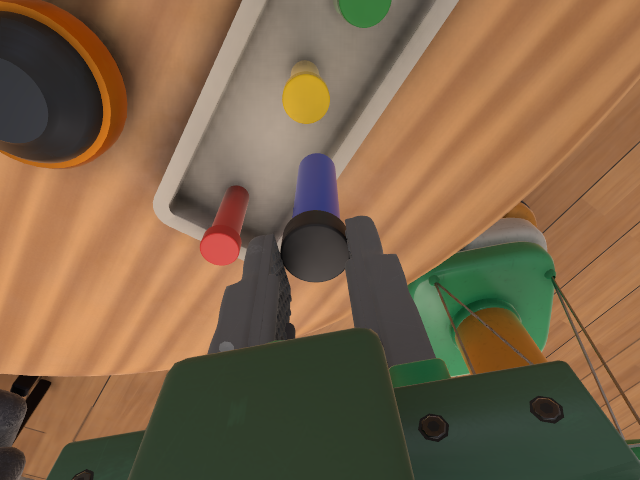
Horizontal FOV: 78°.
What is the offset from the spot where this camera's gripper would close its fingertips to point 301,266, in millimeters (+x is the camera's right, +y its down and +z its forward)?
(-6, 5, 0)

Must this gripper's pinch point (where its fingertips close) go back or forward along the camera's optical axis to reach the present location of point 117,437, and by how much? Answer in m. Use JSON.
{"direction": "back", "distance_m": 0.084}

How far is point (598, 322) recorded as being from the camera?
149.7 cm

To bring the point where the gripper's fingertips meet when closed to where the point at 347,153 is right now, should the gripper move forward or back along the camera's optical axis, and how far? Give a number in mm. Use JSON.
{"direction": "forward", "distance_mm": 150}

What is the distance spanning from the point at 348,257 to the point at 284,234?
0.088ft

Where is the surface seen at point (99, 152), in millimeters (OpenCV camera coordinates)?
(-162, -64, 289)

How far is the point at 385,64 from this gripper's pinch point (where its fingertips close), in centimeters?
20.2

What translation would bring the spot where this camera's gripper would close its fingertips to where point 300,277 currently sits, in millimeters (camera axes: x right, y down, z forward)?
(-7, 9, 3)

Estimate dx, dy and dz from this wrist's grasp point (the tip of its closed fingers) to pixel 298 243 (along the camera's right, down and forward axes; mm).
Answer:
(-7, -5, -6)

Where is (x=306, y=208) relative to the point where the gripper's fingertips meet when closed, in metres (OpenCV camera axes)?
(-0.004, -0.020, 0.009)

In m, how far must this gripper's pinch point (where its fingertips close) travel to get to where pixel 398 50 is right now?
0.197

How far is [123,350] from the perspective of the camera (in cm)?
45.5

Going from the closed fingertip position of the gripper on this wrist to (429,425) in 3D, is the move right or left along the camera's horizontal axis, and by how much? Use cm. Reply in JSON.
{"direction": "right", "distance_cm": 1.9}

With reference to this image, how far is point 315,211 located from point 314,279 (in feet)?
0.092

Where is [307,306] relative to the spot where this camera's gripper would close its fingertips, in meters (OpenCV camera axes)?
(-0.012, 0.067, 0.274)

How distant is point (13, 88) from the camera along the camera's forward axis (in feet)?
0.780

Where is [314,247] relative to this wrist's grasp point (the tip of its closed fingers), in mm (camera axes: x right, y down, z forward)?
(-1, -3, -5)

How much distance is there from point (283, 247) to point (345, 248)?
0.079 ft

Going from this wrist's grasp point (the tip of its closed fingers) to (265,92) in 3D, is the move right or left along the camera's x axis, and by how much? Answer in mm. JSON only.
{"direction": "left", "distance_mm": 42}

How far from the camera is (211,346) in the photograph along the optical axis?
104 millimetres
